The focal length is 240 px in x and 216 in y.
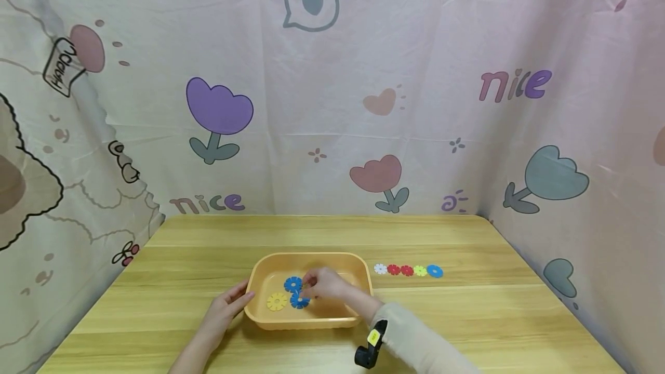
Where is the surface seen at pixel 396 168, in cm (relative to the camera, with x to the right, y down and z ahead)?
(16.5, -5.5, 69.1)

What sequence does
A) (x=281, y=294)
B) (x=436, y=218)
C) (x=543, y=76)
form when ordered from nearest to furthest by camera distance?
(x=281, y=294), (x=543, y=76), (x=436, y=218)

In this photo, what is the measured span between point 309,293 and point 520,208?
616mm

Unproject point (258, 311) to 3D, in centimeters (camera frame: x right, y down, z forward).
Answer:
(-16.2, 28.0, 48.3)

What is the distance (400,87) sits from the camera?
562mm

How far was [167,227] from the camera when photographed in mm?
671

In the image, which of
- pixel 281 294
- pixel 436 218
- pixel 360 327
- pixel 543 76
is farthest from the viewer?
pixel 436 218

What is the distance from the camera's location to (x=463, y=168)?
2.343 ft

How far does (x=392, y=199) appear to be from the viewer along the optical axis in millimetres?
753

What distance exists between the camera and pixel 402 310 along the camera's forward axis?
381 millimetres

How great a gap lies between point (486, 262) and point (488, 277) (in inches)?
2.02

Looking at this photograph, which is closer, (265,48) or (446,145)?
(265,48)

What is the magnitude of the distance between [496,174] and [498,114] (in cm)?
22.3

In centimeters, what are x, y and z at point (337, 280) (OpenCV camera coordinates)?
(-0.3, 19.6, 44.9)

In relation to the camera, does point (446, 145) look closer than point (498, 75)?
No

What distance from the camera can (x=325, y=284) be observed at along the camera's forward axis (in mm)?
455

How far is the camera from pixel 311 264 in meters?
0.558

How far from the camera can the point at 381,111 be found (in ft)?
1.938

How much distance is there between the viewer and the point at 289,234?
67.8 cm

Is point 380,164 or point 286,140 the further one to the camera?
point 380,164

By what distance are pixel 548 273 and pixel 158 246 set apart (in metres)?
0.987

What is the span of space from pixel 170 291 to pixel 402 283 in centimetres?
49.8

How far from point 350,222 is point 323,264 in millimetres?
212
